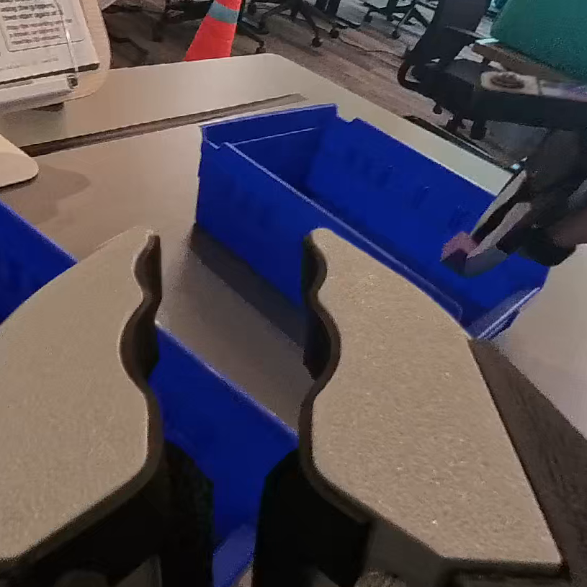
[request] How far does the spot at <451, 490> lie from the point of view of this shot?
[reply] It's 0.07 metres away.
[request] distance from camera to the cone at <220, 7>?
[reply] I'd say 2.20 metres.
[request] In terms of distance to the camera, which is greater: the spot at <247, 288> or the spot at <205, 94>?
[reply] The spot at <205, 94>.
[request] From where the camera stands, is the spot at <482, 51> or the spot at <472, 66> closer?
[reply] the spot at <482, 51>
[request] Is the spot at <347, 39> more in the foreground than the spot at <3, 68>? Write 1 for yes and 0 for no.
[reply] 0
[request] What's the spatial distance between the spot at <347, 39> and the cone at <220, 7>?
[reply] Close to 2.32 metres.
